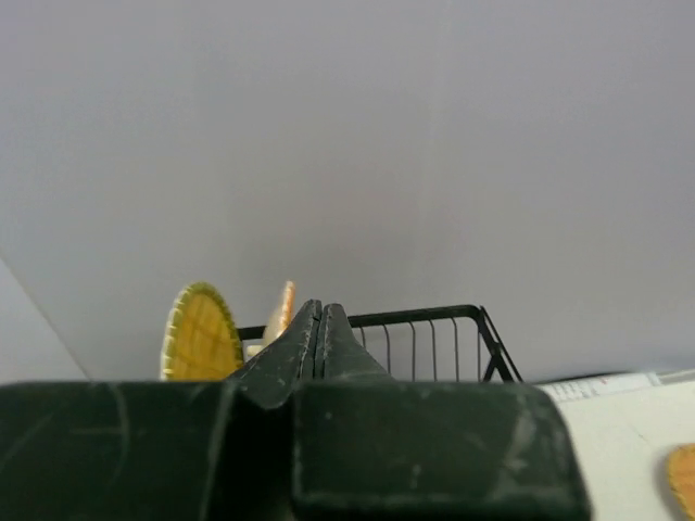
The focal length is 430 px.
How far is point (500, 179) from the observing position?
1.299 feet

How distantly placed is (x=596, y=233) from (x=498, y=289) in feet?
0.386

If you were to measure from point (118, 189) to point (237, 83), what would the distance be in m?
0.132

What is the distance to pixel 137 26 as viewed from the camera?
0.276 m

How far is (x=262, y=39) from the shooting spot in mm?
293

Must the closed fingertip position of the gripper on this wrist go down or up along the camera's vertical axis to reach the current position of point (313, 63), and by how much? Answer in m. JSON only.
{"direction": "up", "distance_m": 0.163}

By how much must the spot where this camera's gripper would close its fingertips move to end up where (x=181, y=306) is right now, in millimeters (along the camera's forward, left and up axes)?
(123, 95, -10)

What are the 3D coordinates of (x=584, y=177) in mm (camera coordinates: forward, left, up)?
(406, -236, 84)

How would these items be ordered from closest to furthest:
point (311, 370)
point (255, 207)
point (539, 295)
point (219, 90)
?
1. point (311, 370)
2. point (219, 90)
3. point (255, 207)
4. point (539, 295)

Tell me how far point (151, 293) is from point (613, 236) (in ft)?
1.607

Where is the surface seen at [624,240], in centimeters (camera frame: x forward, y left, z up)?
(46.8, -31.7, 2.7)

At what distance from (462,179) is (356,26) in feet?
0.537

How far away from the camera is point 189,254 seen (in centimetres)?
39.7

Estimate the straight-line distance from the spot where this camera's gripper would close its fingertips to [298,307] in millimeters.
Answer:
318

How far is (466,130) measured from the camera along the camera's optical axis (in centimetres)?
36.0

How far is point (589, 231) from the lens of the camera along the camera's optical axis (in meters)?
0.453

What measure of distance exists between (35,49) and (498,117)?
0.342 meters

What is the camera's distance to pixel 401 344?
0.531m

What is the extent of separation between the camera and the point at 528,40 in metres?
0.319

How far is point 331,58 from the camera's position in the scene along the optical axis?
0.308 meters

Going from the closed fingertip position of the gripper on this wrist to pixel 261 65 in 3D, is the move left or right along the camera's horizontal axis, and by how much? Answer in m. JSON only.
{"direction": "left", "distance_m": 0.051}

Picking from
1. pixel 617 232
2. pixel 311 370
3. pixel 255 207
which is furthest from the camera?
pixel 617 232

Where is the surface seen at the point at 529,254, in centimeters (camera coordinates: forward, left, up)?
(46.5, -20.8, 1.1)

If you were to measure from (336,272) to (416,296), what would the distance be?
10.4 cm

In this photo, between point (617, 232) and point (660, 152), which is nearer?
point (660, 152)

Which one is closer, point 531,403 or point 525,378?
point 531,403

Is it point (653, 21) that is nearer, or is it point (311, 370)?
point (311, 370)
